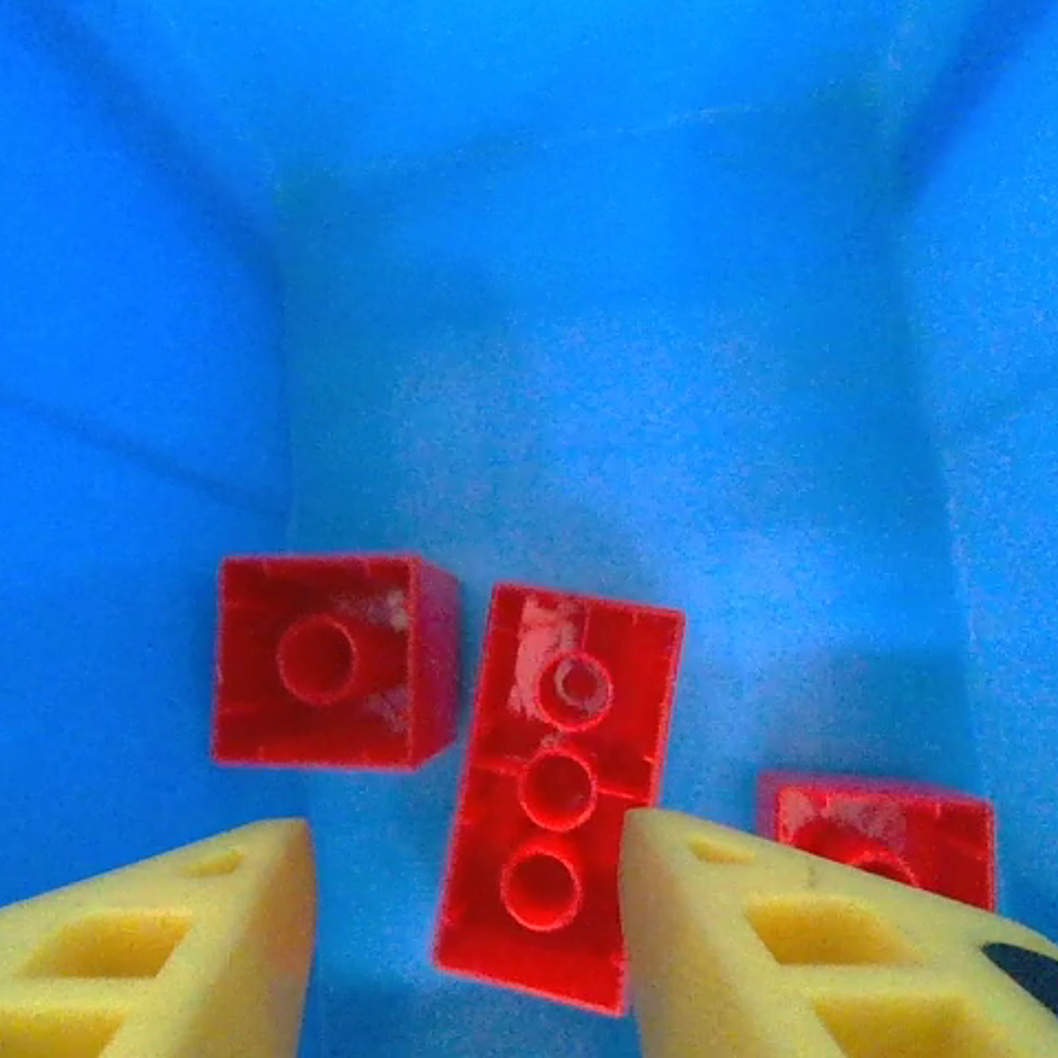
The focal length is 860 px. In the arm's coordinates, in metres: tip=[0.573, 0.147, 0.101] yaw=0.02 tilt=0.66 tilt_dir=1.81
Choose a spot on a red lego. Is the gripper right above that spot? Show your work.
Red lego: at (924, 836)
Going straight down, the gripper lands at: (516, 805)
Error right in the image ≈ 0.064 m
Error up in the image ≈ -0.005 m
Image right, in the arm's axes = (cos(yaw), sin(yaw)) = (cos(0.02), sin(0.02)) = (1.000, 0.020)
Image up, in the arm's axes = (-sin(yaw), cos(yaw)) = (-0.020, 1.000)
Move = error right · image right + error up · image up = 0.064 · (1.000, 0.020) + (-0.005) · (-0.020, 1.000) = (0.064, -0.004) m
New position = tip + move = (0.573, 0.147) + (0.064, -0.004) = (0.637, 0.143) m
Length of the move = √(0.064² + (-0.004)²) = 0.064 m
Lined up (within 0.02 m)? 0.064 ≥ 0.02, so no
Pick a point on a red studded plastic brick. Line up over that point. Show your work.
Red studded plastic brick: at (576, 671)
Going straight down, the gripper lands at: (516, 805)
Error right in the image ≈ 0.010 m
Error up in the image ≈ 0.021 m
Image right, in the arm's axes = (cos(yaw), sin(yaw)) = (cos(0.02), sin(0.02)) = (1.000, 0.020)
Image up, in the arm's axes = (-sin(yaw), cos(yaw)) = (-0.020, 1.000)
Move = error right · image right + error up · image up = 0.010 · (1.000, 0.020) + 0.021 · (-0.020, 1.000) = (0.010, 0.021) m
New position = tip + move = (0.573, 0.147) + (0.010, 0.021) = (0.583, 0.168) m
Length of the move = √(0.010² + 0.021²) = 0.023 m
Lined up to begin with (within 0.02 m)? 0.023 ≥ 0.02, so no
